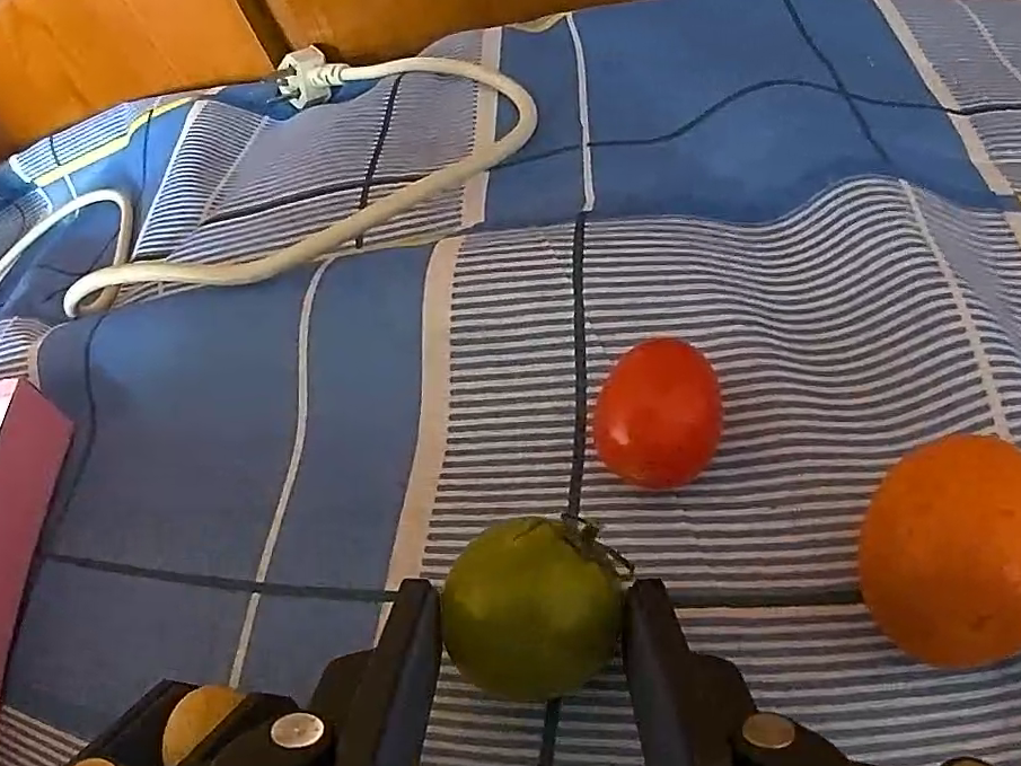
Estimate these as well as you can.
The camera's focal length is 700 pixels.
If the green tomato at pixel (535, 590) were packed so it is in the same image column as the orange at pixel (968, 529), would that mean pushing it right? Answer: Yes
If the true camera distance of the red tomato at pixel (660, 396) were mistakenly recorded as the distance of the orange at pixel (968, 529), would the recorded value for the orange at pixel (968, 529) be too low or too high? Answer: Too high
If the picture loses rows of pixels from its top, does the red tomato at pixel (660, 396) outlast the orange at pixel (968, 529)? Answer: No
If the camera may only move in a straight line, which of the red tomato at pixel (660, 396) or the orange at pixel (968, 529) is the shorter trip to bump? Answer: The orange
If the gripper were lined up over the red tomato at pixel (660, 396) but meant to reach the orange at pixel (968, 529), which way should it shift in the image, right or left? Answer: Right
